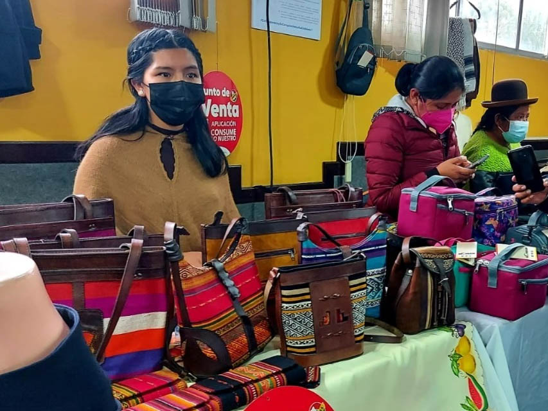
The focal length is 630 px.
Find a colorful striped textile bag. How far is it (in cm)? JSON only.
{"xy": [113, 298], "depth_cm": 124.3}
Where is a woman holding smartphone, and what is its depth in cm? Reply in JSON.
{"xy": [416, 133], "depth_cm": 233.7}
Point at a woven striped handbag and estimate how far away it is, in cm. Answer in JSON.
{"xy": [221, 307], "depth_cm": 136.3}
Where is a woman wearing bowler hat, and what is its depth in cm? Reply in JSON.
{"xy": [501, 126], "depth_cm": 290.1}
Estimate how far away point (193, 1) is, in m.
2.438
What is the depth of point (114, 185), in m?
1.697
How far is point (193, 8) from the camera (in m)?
2.436
